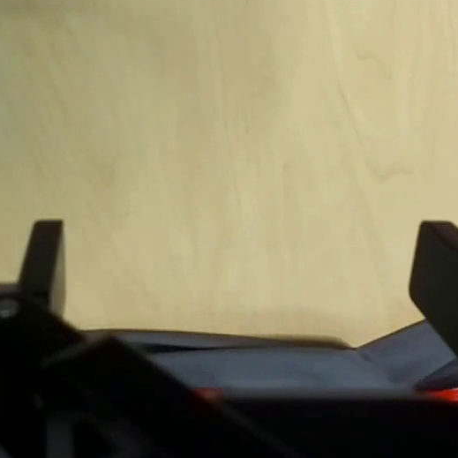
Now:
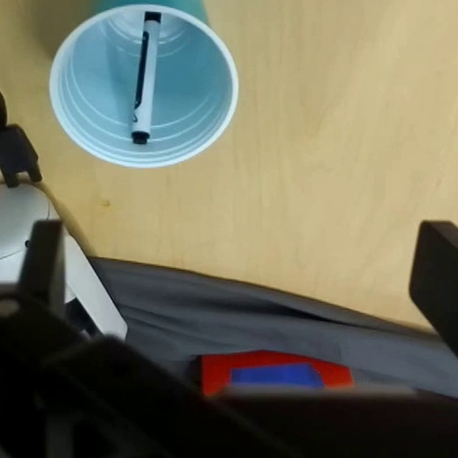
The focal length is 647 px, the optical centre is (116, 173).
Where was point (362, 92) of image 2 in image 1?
[135, 137]
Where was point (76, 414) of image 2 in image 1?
on the gripper
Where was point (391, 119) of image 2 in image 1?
[171, 155]
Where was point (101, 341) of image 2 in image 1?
on the gripper
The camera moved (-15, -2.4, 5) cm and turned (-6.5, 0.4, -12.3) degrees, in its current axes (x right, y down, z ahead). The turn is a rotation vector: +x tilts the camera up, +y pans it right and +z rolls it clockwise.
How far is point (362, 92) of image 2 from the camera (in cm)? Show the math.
Match in image 1: (135, 137)
Lens distortion: small
Without the rotation = (135, 137) rotated by (6.5, -0.4, 12.3) degrees = (146, 68)
Shift in x = 146 - 362 = -216 px
Pixels from centre = 146 - 116 = 30 px
Depth = (focal length * move right - pixels from centre * move ahead) / shift = (647 * (-15) - 30 * 5) / (-216) = (-9705 - 150) / (-216) = -9855 / (-216) = 45.6 cm
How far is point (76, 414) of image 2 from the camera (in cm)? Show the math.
Match in image 1: it moves with the camera, so can't triangulate
Estimated depth ≈ 9.0 cm
